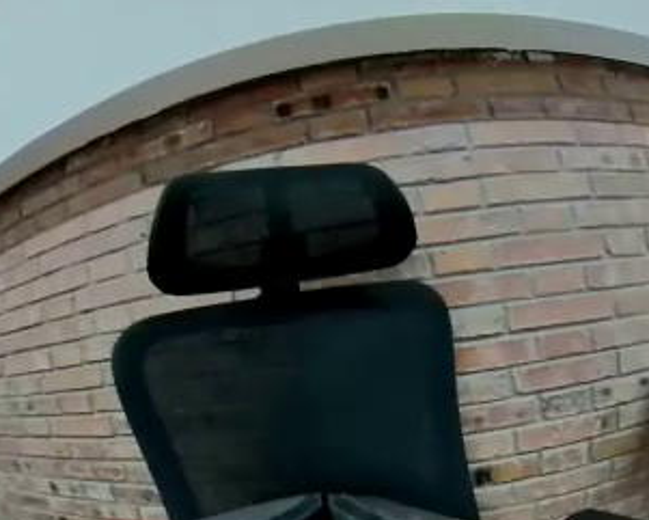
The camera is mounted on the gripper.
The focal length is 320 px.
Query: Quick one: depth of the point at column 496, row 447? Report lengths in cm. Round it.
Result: ~50cm
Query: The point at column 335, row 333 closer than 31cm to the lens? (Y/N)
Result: N
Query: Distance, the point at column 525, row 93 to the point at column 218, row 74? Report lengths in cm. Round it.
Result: ~61cm
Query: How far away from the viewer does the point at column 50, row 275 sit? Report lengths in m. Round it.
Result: ~0.76m
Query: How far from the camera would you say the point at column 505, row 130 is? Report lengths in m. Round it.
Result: ~0.61m
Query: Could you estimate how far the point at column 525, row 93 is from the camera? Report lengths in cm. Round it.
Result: ~61cm
